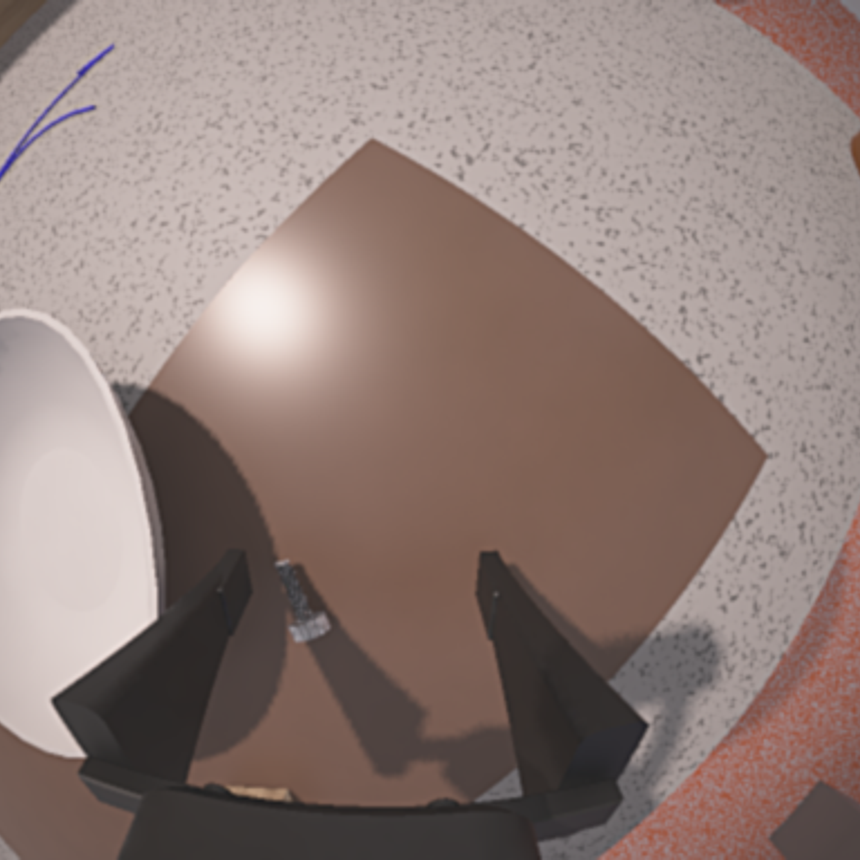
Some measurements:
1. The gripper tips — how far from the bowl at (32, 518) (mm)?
Approx. 175 mm
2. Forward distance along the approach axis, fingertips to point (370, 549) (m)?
Approx. 0.020 m
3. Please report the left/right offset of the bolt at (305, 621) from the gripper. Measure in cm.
Left 2.1 cm
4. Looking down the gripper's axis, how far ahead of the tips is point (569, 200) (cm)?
Approx. 6.1 cm
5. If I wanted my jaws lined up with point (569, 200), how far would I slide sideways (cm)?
Right 8.6 cm
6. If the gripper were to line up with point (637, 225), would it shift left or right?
Right
